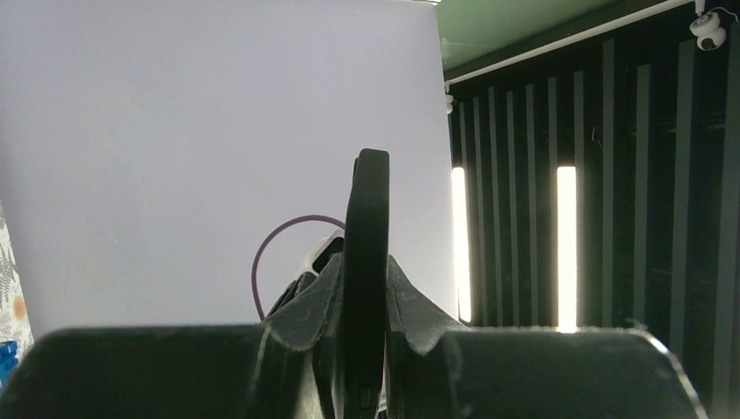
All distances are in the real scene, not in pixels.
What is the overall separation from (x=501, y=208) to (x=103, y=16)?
229.6cm

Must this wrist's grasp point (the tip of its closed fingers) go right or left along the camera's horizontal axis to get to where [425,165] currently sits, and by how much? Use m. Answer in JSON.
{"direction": "right", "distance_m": 0.142}

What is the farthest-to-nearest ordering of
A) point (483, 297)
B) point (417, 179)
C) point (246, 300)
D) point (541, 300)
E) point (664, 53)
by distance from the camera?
point (483, 297)
point (541, 300)
point (664, 53)
point (417, 179)
point (246, 300)

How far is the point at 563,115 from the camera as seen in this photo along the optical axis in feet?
6.522

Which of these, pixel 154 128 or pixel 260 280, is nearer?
pixel 154 128

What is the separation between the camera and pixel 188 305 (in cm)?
79.5

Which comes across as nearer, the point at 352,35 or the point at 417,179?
the point at 352,35

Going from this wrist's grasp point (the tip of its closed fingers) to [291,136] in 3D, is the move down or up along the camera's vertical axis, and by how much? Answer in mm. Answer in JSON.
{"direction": "up", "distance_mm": 192}

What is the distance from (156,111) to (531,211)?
208.0 cm

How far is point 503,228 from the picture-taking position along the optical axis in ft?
8.238

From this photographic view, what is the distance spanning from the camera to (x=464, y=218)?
2.888m

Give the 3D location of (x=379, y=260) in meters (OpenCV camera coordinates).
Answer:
(0.002, 0.013, 0.103)

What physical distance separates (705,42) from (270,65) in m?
1.640

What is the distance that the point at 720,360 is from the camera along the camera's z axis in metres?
1.530

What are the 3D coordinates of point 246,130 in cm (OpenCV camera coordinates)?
(-27.0, -17.9, 80.7)

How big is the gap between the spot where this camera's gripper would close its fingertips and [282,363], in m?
0.104

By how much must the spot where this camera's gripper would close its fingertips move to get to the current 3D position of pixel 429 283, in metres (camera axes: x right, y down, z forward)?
(0.160, 0.171, 0.874)

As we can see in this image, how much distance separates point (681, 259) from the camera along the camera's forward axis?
5.126 ft

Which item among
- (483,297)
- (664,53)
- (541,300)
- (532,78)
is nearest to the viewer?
(664,53)

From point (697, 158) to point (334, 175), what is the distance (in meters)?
1.514

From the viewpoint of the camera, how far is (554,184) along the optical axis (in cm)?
210.9

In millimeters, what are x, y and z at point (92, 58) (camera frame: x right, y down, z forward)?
(-519, -288, 688)

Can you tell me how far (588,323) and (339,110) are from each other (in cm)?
189.9

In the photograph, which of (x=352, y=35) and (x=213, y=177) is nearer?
(x=213, y=177)

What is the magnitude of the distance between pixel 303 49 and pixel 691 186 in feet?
5.285

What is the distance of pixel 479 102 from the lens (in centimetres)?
255.6

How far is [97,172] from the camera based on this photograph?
2.323ft
